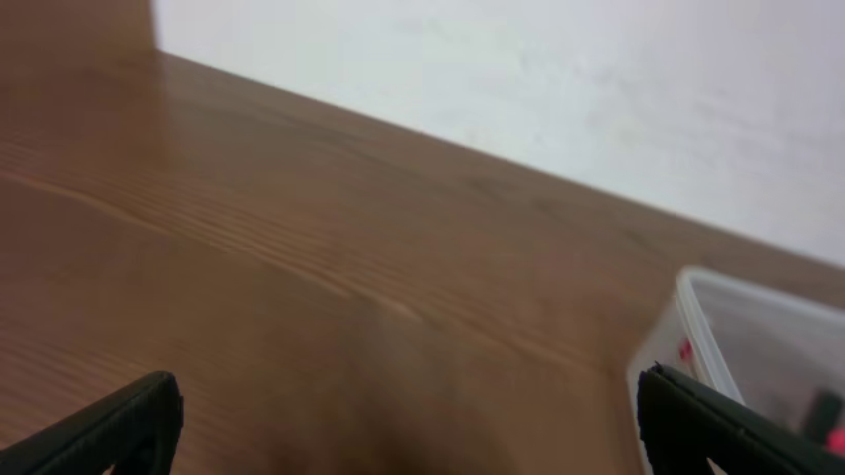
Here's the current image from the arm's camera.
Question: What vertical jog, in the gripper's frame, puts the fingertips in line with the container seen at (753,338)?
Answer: 129 mm down

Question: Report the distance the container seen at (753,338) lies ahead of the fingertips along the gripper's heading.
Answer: 175 mm

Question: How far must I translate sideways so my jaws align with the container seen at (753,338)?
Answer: 239 mm right

